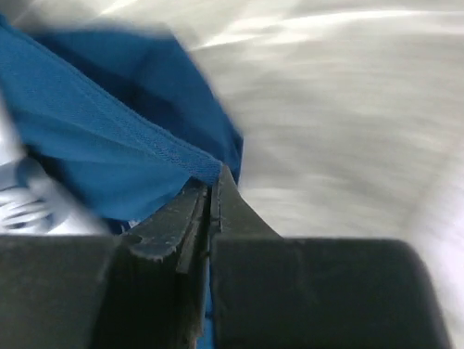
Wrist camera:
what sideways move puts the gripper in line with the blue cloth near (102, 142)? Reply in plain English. Approximately 2.4 in left.
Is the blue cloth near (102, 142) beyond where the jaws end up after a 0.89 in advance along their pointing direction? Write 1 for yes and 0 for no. 1
